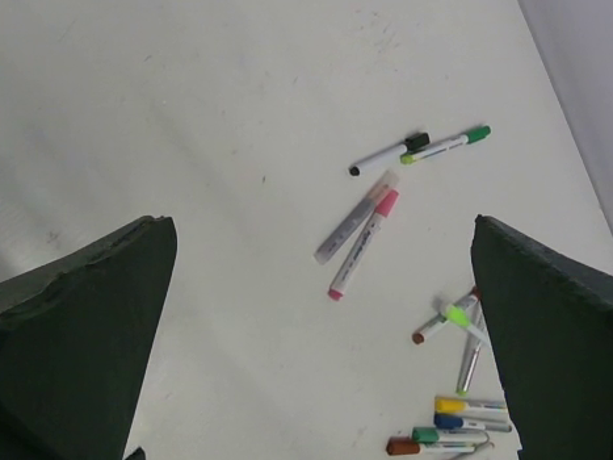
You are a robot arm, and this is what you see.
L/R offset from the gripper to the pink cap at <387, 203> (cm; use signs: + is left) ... -6.4
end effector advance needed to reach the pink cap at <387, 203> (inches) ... 8.4
